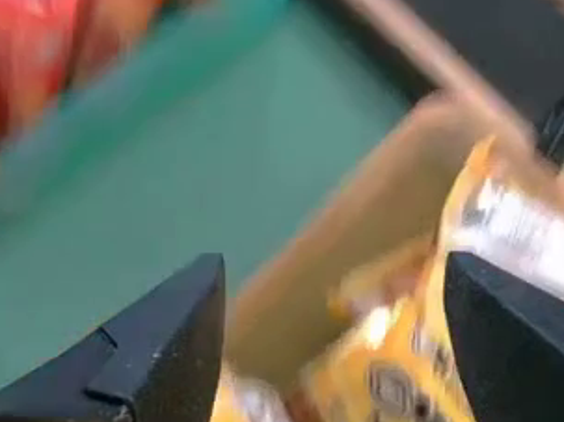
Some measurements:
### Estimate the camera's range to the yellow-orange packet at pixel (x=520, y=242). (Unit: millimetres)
250

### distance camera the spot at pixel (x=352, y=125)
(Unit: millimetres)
347

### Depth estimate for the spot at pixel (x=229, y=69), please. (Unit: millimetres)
356

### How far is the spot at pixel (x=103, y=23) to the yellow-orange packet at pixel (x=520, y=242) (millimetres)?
232

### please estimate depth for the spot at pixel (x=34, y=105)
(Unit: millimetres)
307

